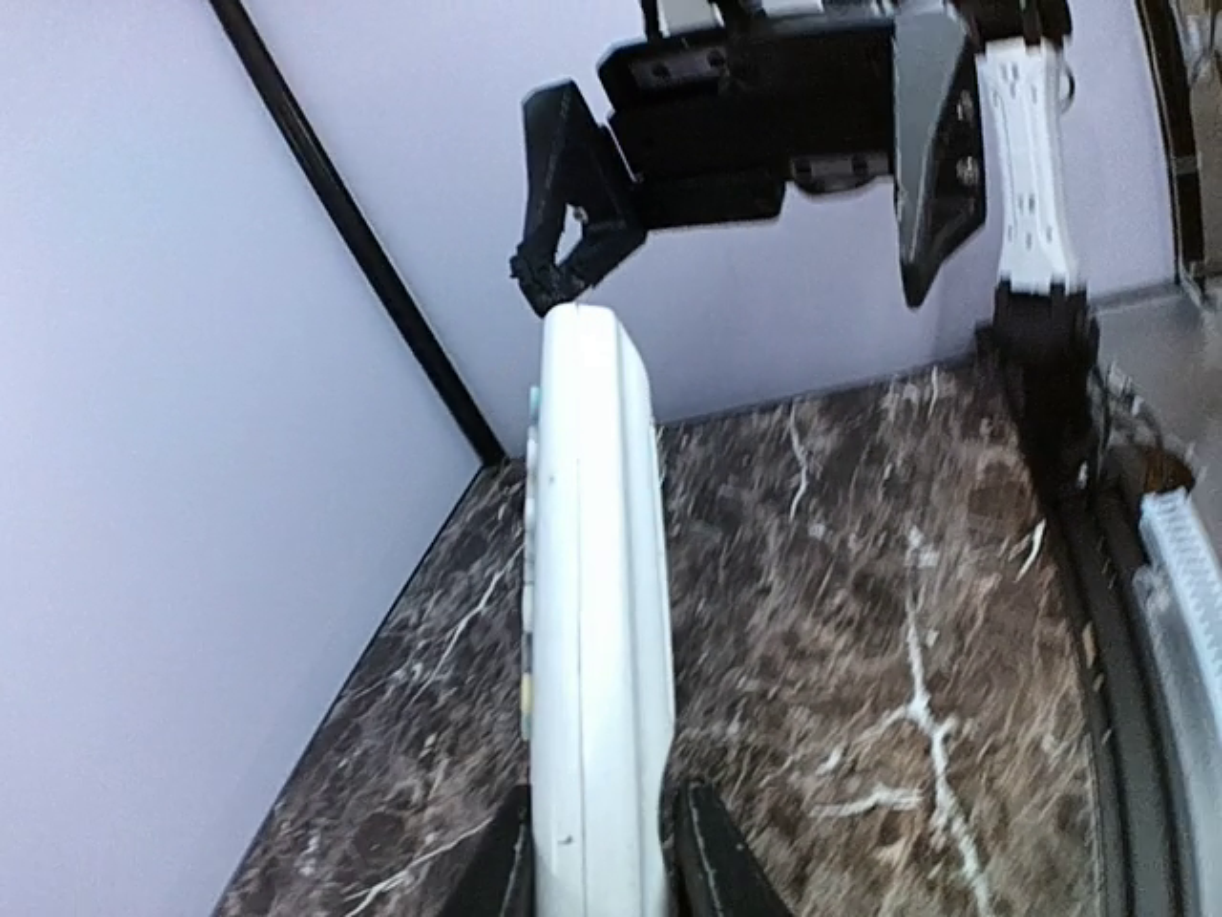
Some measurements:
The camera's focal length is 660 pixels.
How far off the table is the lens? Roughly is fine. 40 centimetres
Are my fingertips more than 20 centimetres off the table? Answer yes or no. yes
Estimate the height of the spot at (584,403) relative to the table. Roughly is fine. 36 centimetres
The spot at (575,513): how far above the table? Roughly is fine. 35 centimetres
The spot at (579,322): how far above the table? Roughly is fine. 36 centimetres
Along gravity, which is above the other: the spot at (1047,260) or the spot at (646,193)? the spot at (646,193)
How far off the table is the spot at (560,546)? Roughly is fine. 35 centimetres
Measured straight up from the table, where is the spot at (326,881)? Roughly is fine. 0 centimetres
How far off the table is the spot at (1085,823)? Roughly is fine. 0 centimetres
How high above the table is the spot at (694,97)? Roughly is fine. 39 centimetres
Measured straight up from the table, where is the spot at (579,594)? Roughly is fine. 34 centimetres
